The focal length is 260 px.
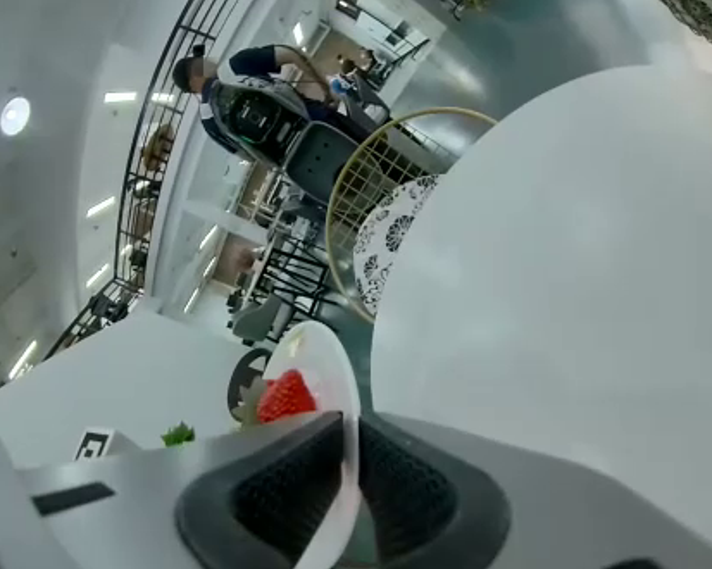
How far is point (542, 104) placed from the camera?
0.823 feet

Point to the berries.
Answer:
(285, 395)

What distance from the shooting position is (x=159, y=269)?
16.059ft

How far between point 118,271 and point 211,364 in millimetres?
4250

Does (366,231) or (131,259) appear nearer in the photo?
(366,231)

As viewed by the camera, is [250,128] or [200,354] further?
[200,354]

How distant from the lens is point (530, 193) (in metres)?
0.240

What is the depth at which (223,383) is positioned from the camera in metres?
2.824

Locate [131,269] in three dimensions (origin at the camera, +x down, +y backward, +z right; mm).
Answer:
(-356, -4892, -5114)

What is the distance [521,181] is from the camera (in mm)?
254

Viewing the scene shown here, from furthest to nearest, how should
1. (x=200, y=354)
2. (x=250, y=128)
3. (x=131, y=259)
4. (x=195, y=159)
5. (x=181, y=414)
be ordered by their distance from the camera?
1. (x=131, y=259)
2. (x=195, y=159)
3. (x=200, y=354)
4. (x=181, y=414)
5. (x=250, y=128)

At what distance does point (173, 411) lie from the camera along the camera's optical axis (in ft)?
7.366

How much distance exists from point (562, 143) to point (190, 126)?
5014 millimetres

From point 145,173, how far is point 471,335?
19.659 ft

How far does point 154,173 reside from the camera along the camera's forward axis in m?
4.073

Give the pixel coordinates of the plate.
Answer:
(338, 376)

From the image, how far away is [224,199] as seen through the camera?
15.718 ft

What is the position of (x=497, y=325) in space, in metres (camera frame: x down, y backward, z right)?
(0.037, -0.221, 0.129)

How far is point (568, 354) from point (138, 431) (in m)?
3.147
